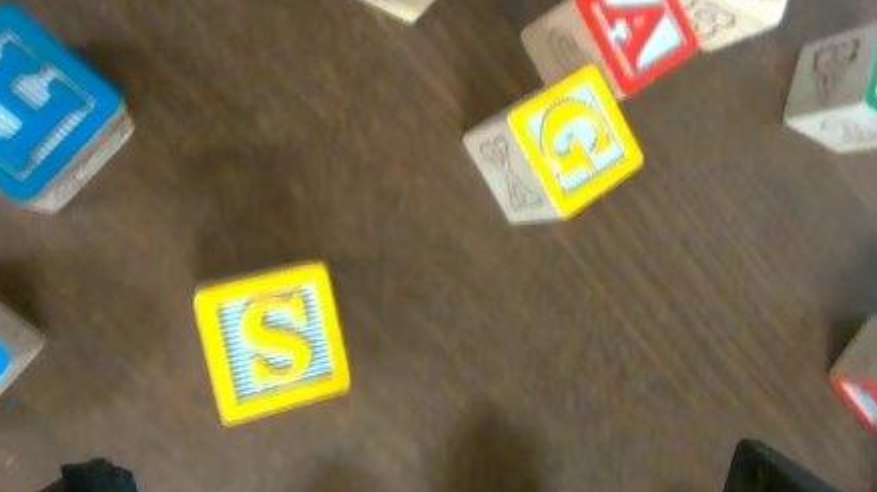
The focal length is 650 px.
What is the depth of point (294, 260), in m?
0.180
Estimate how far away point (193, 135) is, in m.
0.172
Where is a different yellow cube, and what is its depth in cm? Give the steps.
Position in the image: (267, 312)
Endpoints: (256, 273), (289, 407)
Size in pixels = sqrt((289 - 256)^2 + (407 - 273)^2) = 138 px
Physical size ≈ 3.1 cm
Depth = focal length * physical size / size in pixels = 650 * 3.1 / 138 = 14.6 cm
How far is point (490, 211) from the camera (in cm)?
19.8
